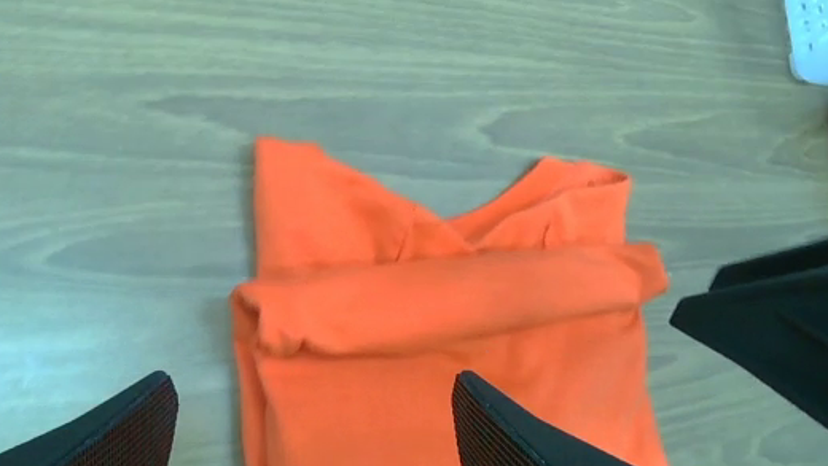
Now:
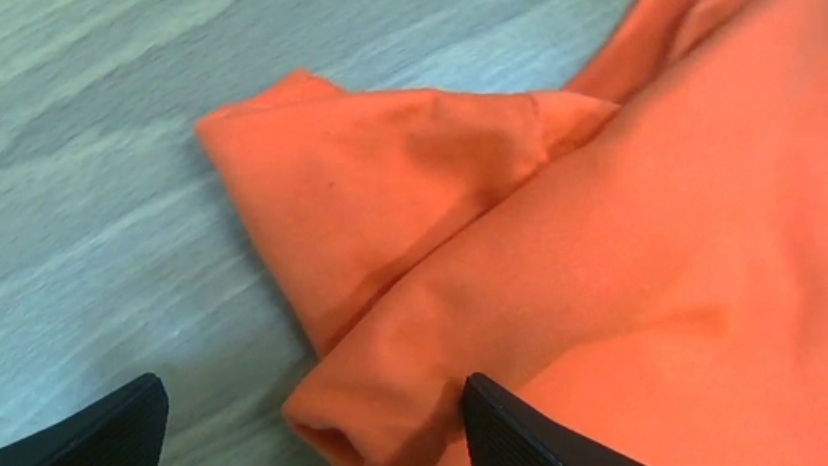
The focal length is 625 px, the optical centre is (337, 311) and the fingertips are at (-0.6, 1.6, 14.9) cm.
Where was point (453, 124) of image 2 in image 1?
[374, 199]
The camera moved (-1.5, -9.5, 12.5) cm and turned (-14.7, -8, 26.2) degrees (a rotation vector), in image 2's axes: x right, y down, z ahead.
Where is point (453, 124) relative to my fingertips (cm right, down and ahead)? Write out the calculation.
In image 1: (374, 199)
Lens distortion: small
Without the rotation = (374, 199) rotated by (14.7, 8, -26.2) degrees = (369, -2)
Disparity in y = -2 − 124 = -126 px
Pixels from centre = -2 − 311 = -313 px
Depth = (focal length × move down − pixels from centre × move ahead) ÷ disparity = (625 × (-9.5) − (-313) × 12.5) ÷ (-126) = (-5937.5 − (-3912.5)) ÷ (-126) = -2025 ÷ (-126) = 16.1 cm
Right of the camera = (x − centre x) × depth ÷ focal length = (453 − 337) × 16.1 ÷ 625 = 3.0 cm
Down from the camera = (y − centre y) × depth ÷ focal length = (124 − 311) × 16.1 ÷ 625 = -4.8 cm
From the fingertips = (right, down, depth) − fingertips = (3.0, -4.8, 16.1) − (-0.6, 1.6, 14.9) = (3.6, -6.4, 1.2) cm
If I closed now, would that point be between the fingertips? no
